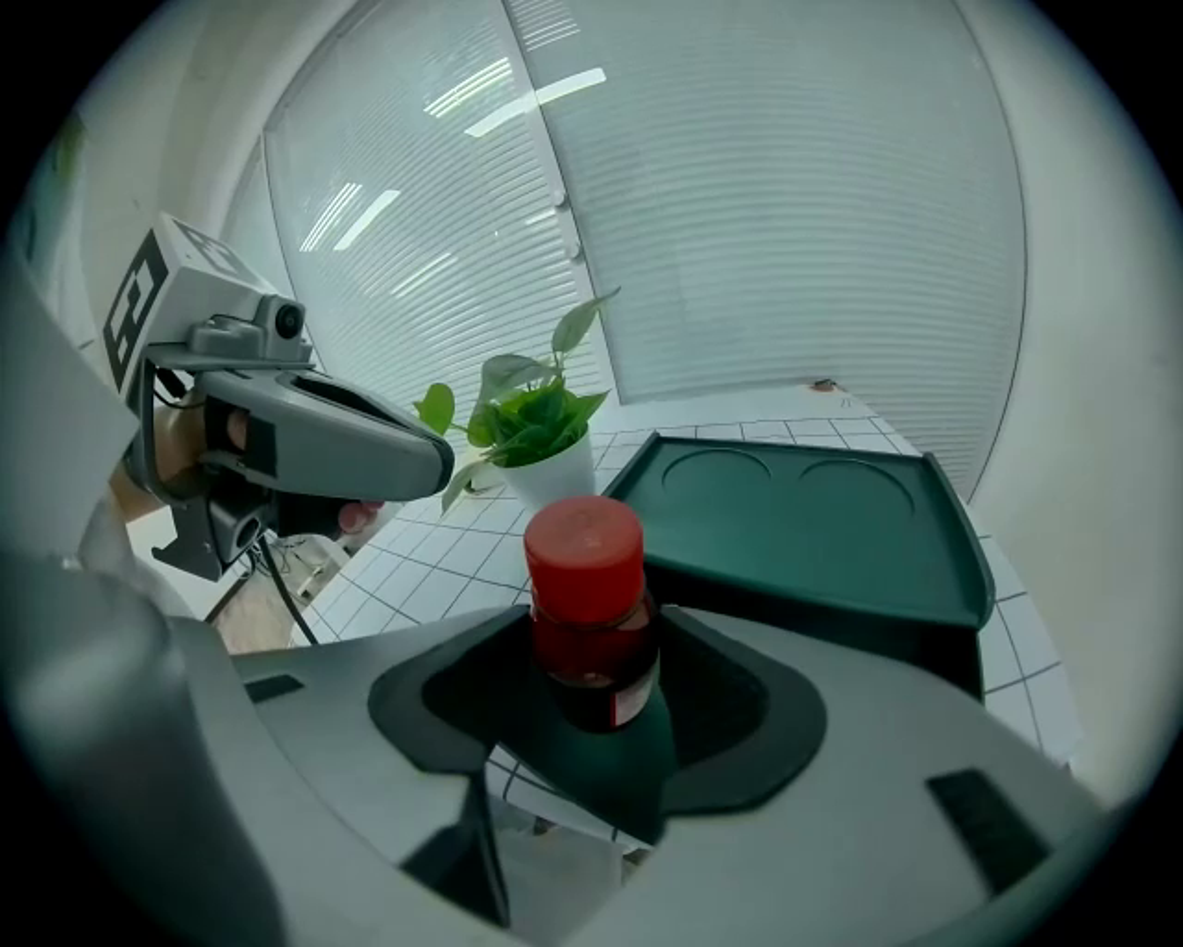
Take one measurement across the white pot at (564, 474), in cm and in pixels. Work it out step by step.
True size ≈ 8.4 cm
Opposite edges: (516, 494), (593, 462)
Size in the image = √((593 - 516)² + (494 - 462)²) = 83 px
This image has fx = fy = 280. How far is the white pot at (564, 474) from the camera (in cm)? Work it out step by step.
Depth = focal length × true size / size in the image = 280 × 8.4 / 83 = 28.3 cm
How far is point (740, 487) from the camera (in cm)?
18.6
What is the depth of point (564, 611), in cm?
8.0
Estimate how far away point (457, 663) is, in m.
0.061
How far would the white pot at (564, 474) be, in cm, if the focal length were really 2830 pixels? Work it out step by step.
Depth = focal length × true size / size in the image = 2830 × 8.4 / 83 = 286.4 cm
